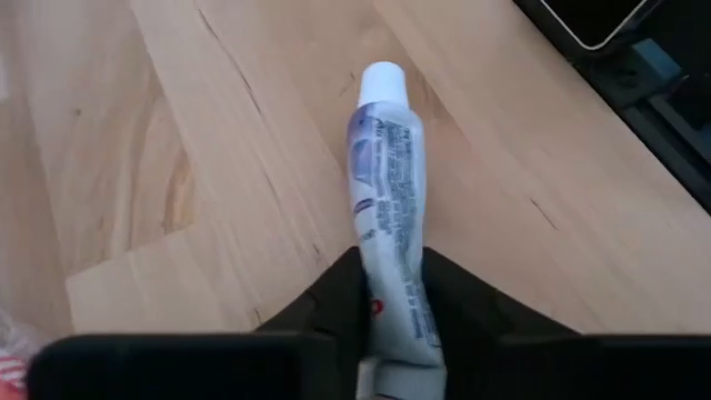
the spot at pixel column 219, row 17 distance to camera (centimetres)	15.0
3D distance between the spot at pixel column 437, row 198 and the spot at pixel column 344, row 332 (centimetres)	6.8
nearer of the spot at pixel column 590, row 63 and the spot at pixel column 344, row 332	spot at pixel column 344, row 332
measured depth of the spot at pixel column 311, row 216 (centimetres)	11.9
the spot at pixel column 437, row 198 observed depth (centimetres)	12.2
